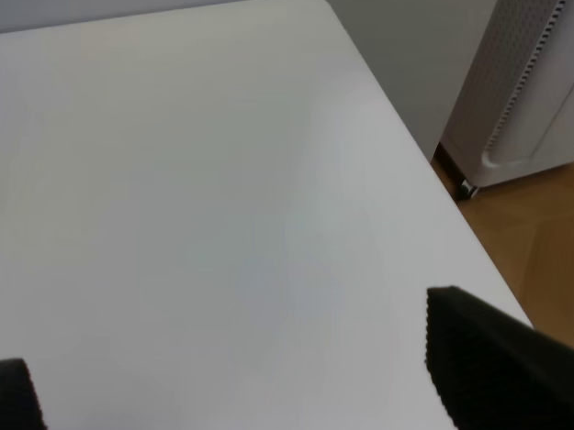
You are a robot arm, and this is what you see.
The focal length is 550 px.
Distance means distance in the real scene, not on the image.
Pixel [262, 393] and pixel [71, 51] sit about 0.365 metres from each other.
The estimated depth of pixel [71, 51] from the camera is 0.507 metres.
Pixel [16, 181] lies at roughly 0.404 metres from the camera.
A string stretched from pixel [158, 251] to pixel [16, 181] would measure 0.125 metres.
